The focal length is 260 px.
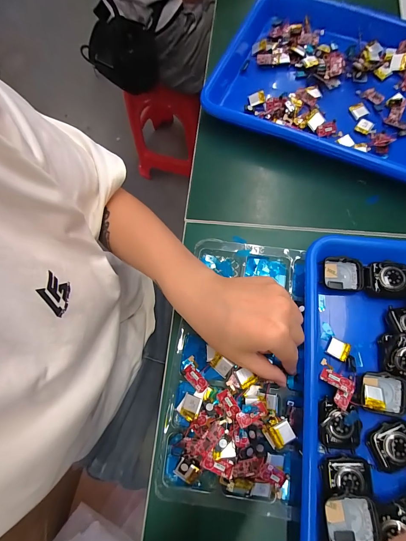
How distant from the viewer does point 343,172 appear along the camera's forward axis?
0.342m

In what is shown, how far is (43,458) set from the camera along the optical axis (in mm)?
193

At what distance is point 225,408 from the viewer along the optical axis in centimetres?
23.8

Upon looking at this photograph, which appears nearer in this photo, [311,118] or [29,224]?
[29,224]

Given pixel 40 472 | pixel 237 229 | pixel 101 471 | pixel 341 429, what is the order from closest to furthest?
pixel 40 472 < pixel 341 429 < pixel 237 229 < pixel 101 471

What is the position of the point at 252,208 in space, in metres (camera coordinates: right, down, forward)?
(0.062, -0.072, 0.326)

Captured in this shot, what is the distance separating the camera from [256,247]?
0.979ft

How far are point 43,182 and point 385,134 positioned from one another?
0.384m

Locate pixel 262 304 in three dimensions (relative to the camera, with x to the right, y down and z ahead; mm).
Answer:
(49, 29, 208)

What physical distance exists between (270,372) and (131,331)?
24.7cm

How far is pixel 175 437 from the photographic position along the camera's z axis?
0.778 feet

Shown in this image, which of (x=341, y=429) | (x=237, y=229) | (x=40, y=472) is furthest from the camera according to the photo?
(x=237, y=229)

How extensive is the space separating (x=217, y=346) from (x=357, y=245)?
17.7 centimetres

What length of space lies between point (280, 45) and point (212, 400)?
48.1 centimetres

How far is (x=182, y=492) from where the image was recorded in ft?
0.730

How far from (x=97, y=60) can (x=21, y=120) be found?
2.490 ft

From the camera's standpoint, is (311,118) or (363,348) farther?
(311,118)

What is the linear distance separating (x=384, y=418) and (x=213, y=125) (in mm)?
397

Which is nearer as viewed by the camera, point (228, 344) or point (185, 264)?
point (228, 344)

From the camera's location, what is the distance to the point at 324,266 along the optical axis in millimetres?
275

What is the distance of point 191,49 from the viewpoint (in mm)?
838

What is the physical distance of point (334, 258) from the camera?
273 mm

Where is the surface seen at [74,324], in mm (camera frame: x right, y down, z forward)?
(-112, 50, 237)
